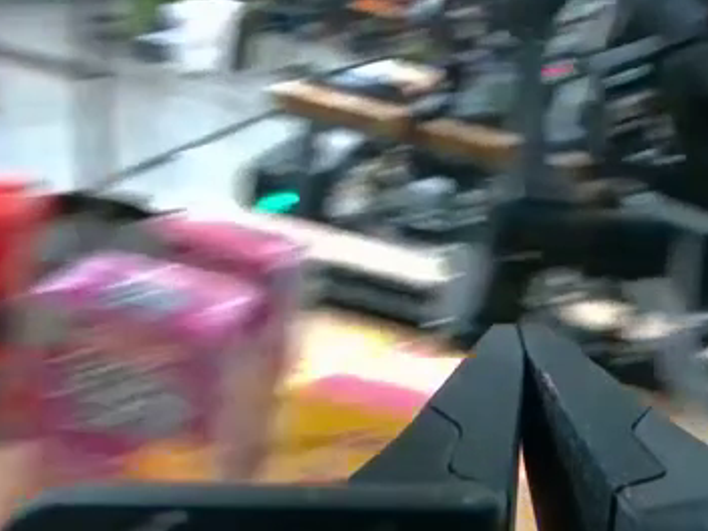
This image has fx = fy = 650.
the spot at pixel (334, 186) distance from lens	206 cm.
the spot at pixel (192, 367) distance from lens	25 cm.
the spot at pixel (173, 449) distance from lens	26 cm.
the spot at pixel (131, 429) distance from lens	26 cm.
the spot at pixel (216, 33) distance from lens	551 cm.
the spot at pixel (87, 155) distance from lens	348 cm.
